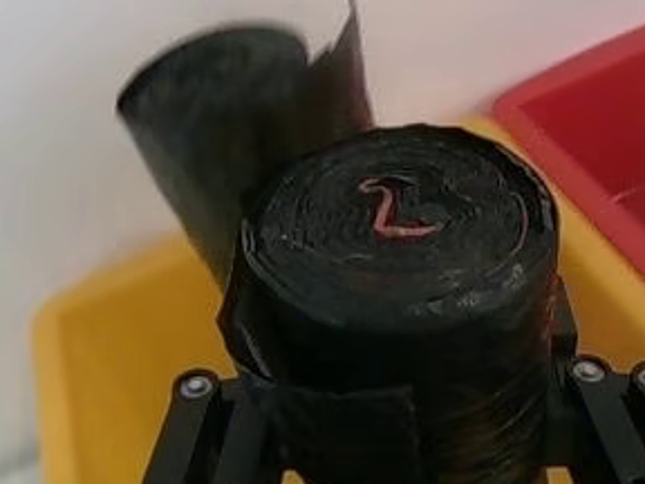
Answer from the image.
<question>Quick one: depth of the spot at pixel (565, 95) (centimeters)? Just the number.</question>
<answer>33.3</answer>
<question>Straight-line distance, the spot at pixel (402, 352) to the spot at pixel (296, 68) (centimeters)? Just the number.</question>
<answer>8.9</answer>
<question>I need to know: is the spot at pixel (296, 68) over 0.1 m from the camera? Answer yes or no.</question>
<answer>yes</answer>
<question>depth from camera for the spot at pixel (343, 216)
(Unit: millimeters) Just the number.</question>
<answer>117</answer>
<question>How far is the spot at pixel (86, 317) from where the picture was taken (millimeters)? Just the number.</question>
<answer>304</answer>
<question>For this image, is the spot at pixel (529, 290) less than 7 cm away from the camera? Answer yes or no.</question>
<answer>no</answer>
